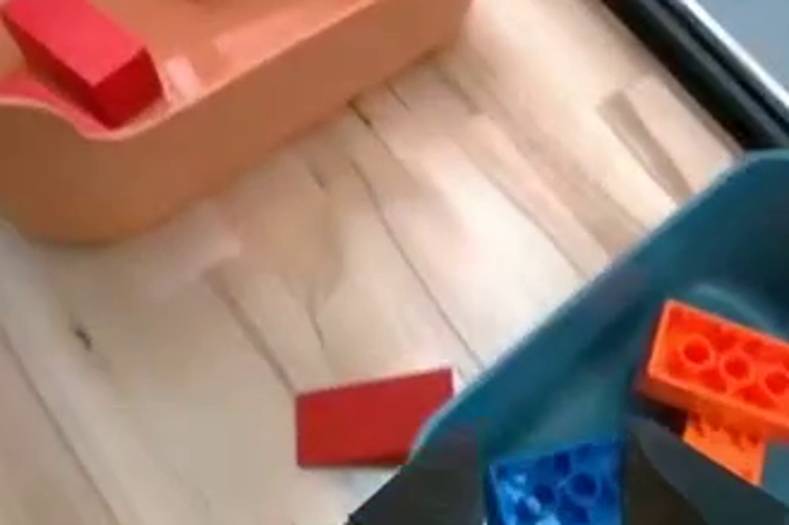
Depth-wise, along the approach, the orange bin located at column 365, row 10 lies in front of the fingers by 22.2 centimeters.
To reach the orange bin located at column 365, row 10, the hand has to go left.
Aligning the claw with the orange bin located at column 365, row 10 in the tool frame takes 4.9 centimeters left and 6.5 centimeters up.
